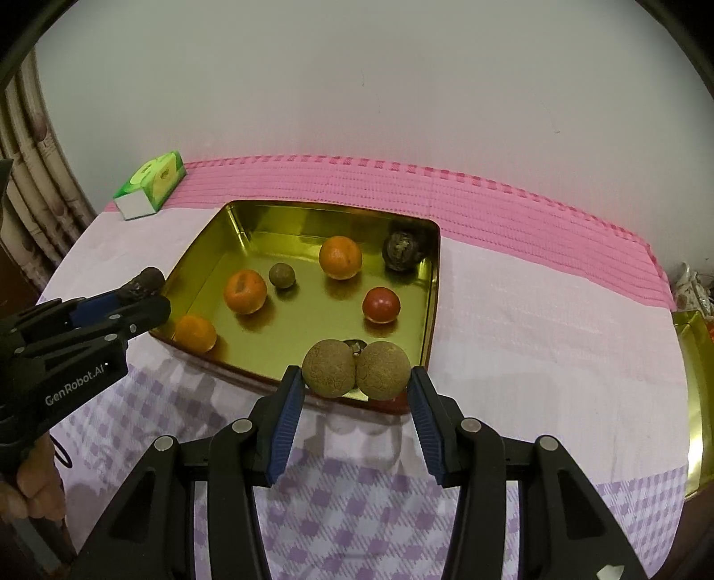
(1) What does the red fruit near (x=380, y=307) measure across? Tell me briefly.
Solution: About 31 mm, judging by the image.
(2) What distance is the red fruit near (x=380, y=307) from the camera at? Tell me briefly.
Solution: About 220 mm.
